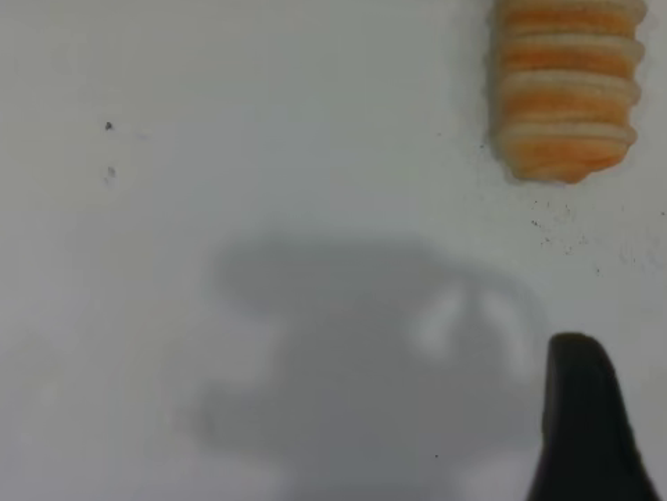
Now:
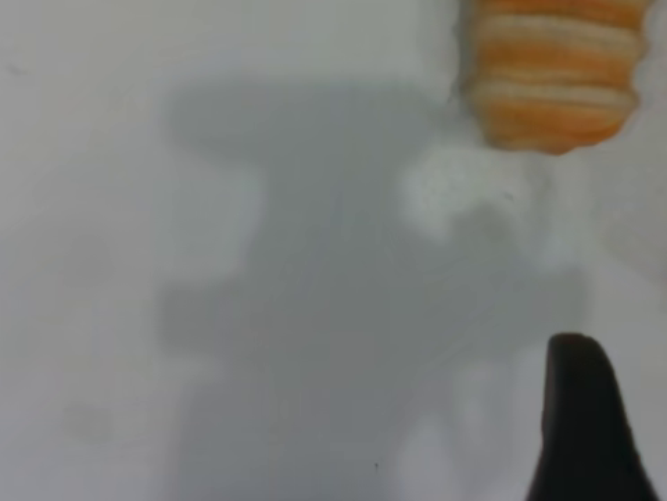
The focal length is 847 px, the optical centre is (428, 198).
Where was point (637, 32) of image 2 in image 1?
[629, 80]
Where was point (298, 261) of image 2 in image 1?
[364, 282]
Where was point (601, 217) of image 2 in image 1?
[613, 236]
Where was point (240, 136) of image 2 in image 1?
[314, 182]
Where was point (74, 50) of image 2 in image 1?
[181, 121]
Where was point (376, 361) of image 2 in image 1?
[432, 363]
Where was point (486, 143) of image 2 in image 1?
[513, 179]
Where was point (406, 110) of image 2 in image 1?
[447, 155]
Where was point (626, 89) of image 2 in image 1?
[623, 125]
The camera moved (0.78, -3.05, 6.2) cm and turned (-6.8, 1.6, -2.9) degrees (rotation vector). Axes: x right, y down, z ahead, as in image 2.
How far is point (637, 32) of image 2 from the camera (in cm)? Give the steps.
In image 1: (629, 80)
Lens distortion: small
Corrected for the turn = (629, 80) rotated by (6.8, -1.6, 2.9) degrees = (617, -14)
Shift in y = -14 - 32 = -46 px
Pixels from centre = -14 - 198 = -212 px
Depth = (focal length * move down - pixels from centre * move ahead) / shift = (847 * (-3.05) - (-212) * 6.2) / (-46) = (-2583.35 - (-1314.4)) / (-46) = -1268.95 / (-46) = 27.6 cm
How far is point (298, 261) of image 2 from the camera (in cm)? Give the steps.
In image 1: (364, 282)
Lens distortion: small
Corrected for the turn = (364, 282) rotated by (6.8, -1.6, 2.9) degrees = (339, 177)
Shift in y = 177 - 261 = -84 px
Pixels from centre = 177 - 198 = -21 px
Depth = (focal length * move down - pixels from centre * move ahead) / shift = (847 * (-3.05) - (-21) * 6.2) / (-84) = (-2583.35 - (-130.2)) / (-84) = -2453.15 / (-84) = 29.2 cm
